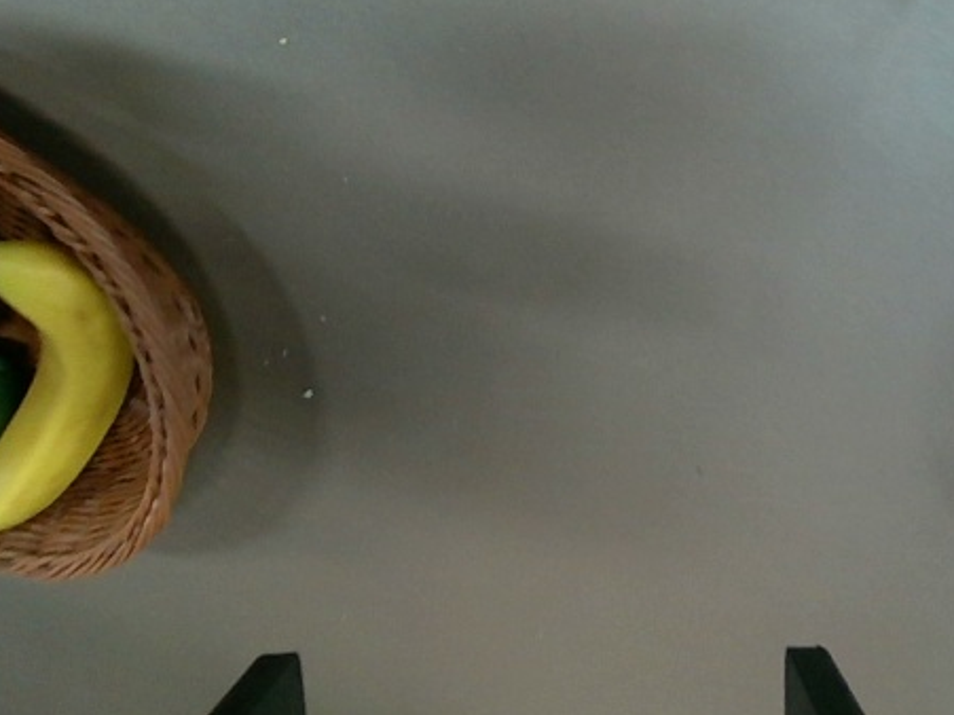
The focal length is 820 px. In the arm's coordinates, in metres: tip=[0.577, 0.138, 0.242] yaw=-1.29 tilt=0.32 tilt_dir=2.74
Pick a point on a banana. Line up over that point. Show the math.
Banana: at (51, 438)
Going straight down, the gripper lands at: (677, 310)
Offset right in the image ≈ -0.306 m
Offset up in the image ≈ -0.063 m
Image right, in the arm's axes = (cos(yaw), sin(yaw)) = (cos(-1.29), sin(-1.29)) = (0.277, -0.961)
Image up, in the arm's axes = (-sin(yaw), cos(yaw)) = (0.961, 0.277)
Move = offset right × image right + offset up × image up = -0.306 × (0.277, -0.961) + (-0.063) × (0.961, 0.277) = (-0.145, 0.277) m
Goal = tip + move = (0.577, 0.138) + (-0.145, 0.277) = (0.432, 0.415) m
Length of the move = √((-0.145)² + 0.277²) = 0.313 m
Already lined up (within 0.02 m)? 0.313 ≥ 0.02, so no
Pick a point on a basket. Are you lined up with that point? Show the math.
Basket: at (113, 510)
Going straight down, the gripper lands at: (677, 310)
Offset right in the image ≈ -0.299 m
Offset up in the image ≈ -0.114 m
Image right, in the arm's axes = (cos(yaw), sin(yaw)) = (cos(-1.29), sin(-1.29)) = (0.277, -0.961)
Image up, in the arm's axes = (-sin(yaw), cos(yaw)) = (0.961, 0.277)
Move = offset right × image right + offset up × image up = -0.299 × (0.277, -0.961) + (-0.114) × (0.961, 0.277) = (-0.192, 0.256) m
Goal = tip + move = (0.577, 0.138) + (-0.192, 0.256) = (0.385, 0.394) m
Length of the move = √((-0.192)² + 0.256²) = 0.320 m
Lined up (within 0.02 m)? 0.320 ≥ 0.02, so no
